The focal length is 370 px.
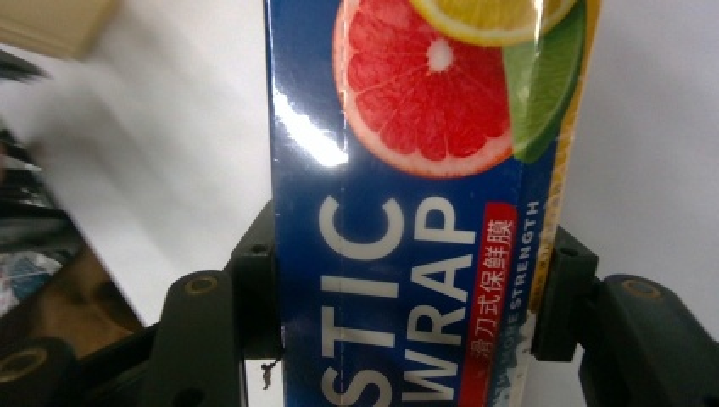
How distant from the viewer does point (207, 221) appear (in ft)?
0.81

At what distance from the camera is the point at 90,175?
280 mm

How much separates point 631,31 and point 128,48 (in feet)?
1.01

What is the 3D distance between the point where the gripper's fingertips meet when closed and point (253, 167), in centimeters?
14.4

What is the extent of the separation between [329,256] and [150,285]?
252 millimetres

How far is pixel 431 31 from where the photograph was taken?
50 millimetres

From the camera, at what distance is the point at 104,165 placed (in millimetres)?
275

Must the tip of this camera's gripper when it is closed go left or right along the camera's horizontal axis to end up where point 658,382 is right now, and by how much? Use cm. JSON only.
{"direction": "right", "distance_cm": 2.9}

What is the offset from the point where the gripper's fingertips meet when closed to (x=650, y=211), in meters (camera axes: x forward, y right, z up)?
(0.051, 0.122, 0.005)

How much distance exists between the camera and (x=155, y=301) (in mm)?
263

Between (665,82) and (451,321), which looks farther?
(665,82)

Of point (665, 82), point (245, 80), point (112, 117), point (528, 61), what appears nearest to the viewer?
point (528, 61)

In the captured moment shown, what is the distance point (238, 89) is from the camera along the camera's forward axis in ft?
0.77

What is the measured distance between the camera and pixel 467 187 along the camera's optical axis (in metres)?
0.06

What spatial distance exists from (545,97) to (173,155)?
254 mm

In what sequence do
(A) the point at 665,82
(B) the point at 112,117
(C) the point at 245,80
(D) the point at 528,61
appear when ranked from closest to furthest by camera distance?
(D) the point at 528,61 → (A) the point at 665,82 → (C) the point at 245,80 → (B) the point at 112,117

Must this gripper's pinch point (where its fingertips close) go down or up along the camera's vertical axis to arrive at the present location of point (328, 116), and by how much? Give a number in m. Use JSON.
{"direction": "up", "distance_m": 0.022}

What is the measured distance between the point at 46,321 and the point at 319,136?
14.46 inches

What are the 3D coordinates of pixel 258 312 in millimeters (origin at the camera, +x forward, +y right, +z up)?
(69, -19, -20)

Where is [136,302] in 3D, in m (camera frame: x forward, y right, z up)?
(0.268, -0.163, -0.072)

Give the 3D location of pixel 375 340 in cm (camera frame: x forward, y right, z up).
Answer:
(6.8, 0.3, -2.5)

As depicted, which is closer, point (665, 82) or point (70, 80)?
point (665, 82)

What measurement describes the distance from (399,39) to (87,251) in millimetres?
327

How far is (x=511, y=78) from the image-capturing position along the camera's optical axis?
1.99 inches

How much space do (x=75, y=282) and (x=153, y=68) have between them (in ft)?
0.59

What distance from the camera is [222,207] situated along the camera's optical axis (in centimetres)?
24.1

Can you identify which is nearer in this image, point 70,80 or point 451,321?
point 451,321
